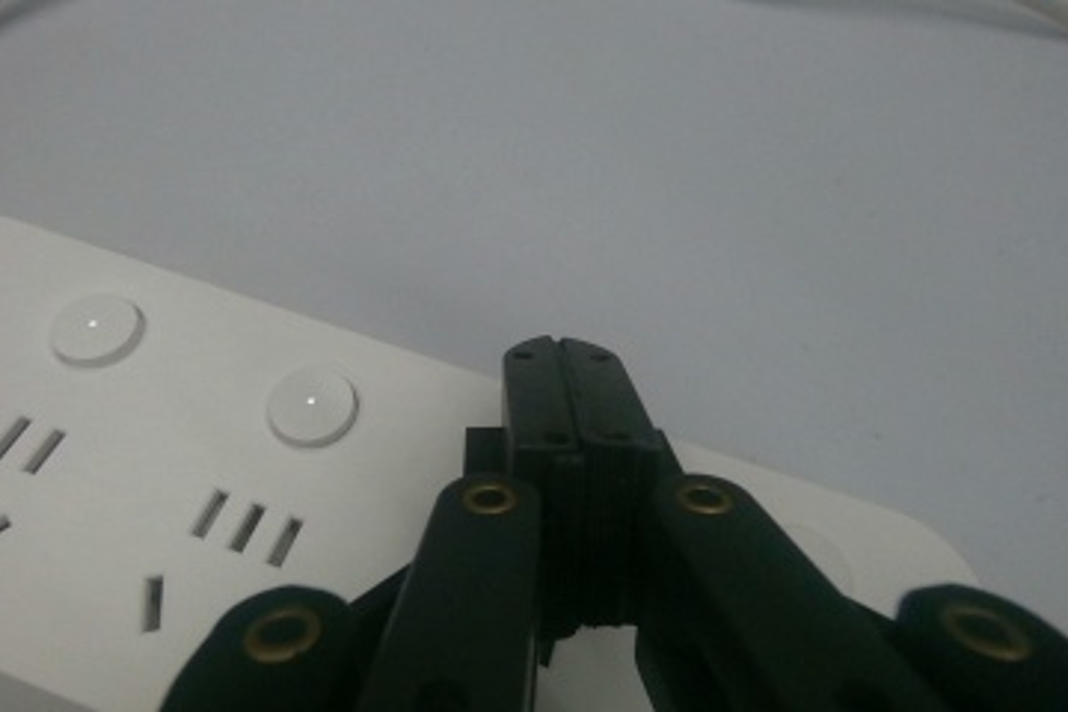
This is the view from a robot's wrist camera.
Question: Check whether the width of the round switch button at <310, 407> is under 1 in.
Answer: yep

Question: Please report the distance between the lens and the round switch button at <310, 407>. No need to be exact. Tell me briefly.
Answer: The distance between the lens and the round switch button at <310, 407> is 0.11 m.

